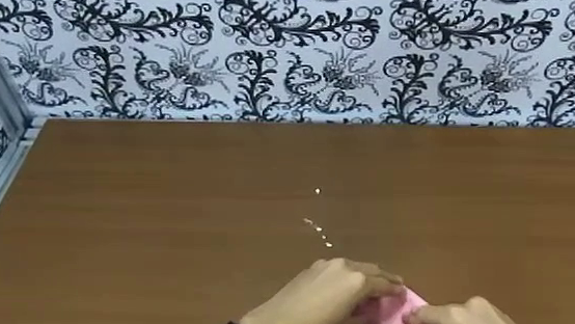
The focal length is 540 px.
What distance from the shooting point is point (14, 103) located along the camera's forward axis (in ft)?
3.069

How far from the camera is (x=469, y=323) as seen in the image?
19.50 inches

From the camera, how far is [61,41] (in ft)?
2.811

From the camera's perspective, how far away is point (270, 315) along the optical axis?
0.518 meters

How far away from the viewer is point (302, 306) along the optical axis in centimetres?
52.1

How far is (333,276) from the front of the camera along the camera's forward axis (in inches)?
21.39
